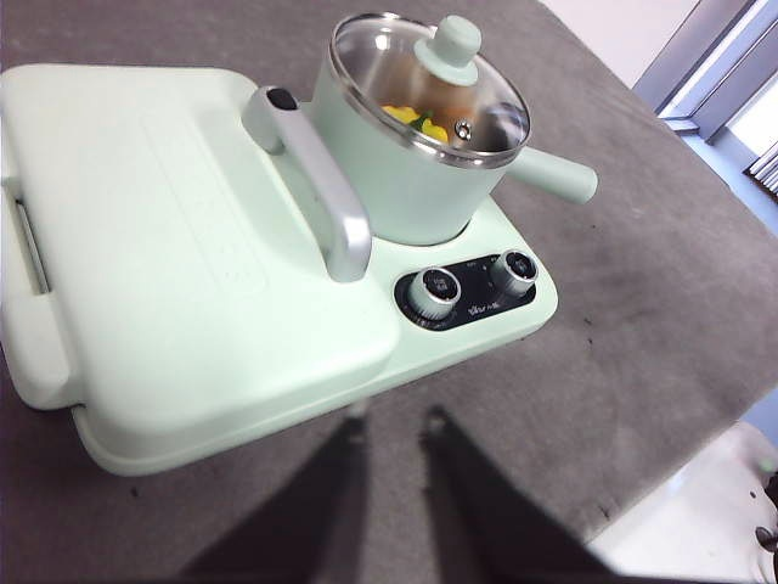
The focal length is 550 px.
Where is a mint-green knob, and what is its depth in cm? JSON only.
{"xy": [446, 54], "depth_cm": 36.6}
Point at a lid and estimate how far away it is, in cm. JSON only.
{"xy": [417, 78], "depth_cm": 37.2}
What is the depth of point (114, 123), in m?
0.328
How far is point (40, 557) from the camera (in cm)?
26.4
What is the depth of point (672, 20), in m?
1.431
